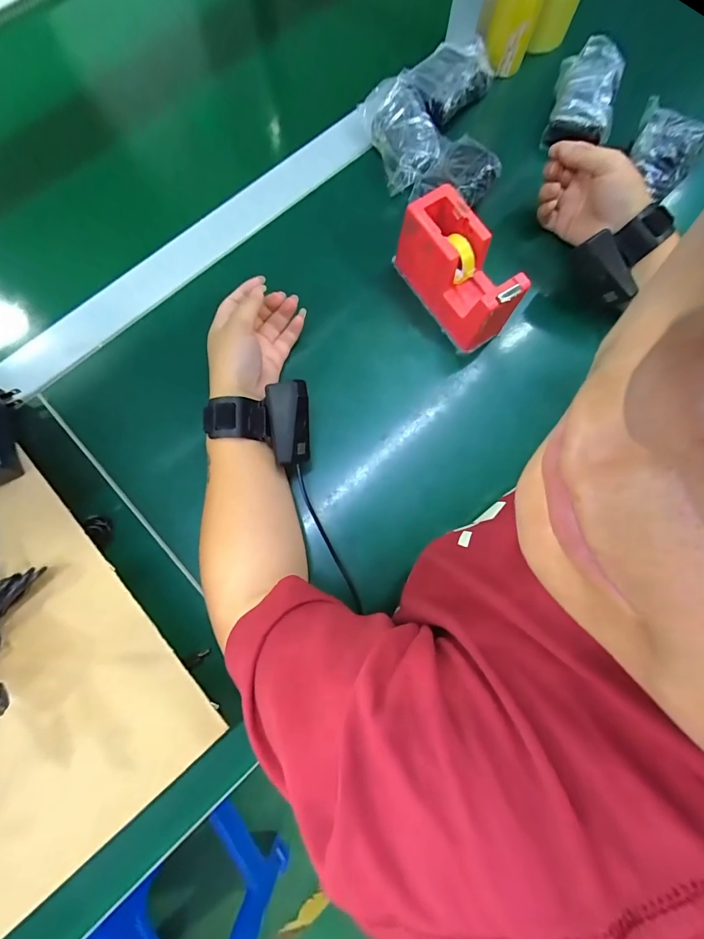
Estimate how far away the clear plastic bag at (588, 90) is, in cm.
42.3
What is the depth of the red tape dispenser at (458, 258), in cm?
38.4
